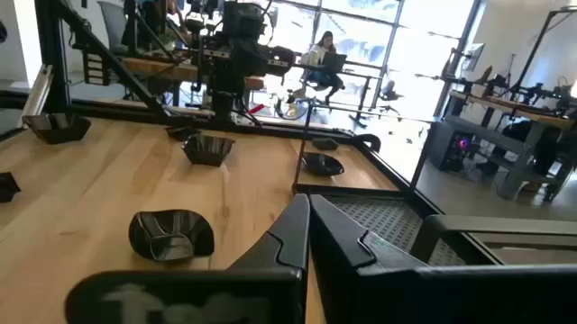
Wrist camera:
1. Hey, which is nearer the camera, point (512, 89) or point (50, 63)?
point (50, 63)
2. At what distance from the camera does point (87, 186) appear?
1.4 ft
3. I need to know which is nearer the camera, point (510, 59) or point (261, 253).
point (261, 253)
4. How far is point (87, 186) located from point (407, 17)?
14.8 ft
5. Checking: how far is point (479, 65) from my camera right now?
12.0 ft
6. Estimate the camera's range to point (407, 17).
13.1 ft
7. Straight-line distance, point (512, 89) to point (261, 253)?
13.3 ft
